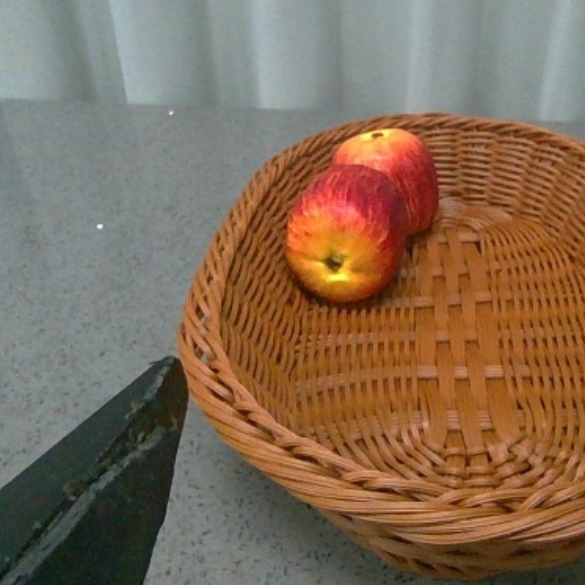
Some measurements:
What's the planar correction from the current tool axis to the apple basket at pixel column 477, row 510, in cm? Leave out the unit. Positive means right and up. [+1.8, -8.4]
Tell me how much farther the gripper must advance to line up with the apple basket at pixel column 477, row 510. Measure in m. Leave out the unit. 0.035
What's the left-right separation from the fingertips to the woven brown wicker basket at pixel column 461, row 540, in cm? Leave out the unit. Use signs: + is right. +1.3
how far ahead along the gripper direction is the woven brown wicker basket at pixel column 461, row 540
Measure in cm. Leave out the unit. 2.8
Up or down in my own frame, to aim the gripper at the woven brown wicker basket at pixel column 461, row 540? down
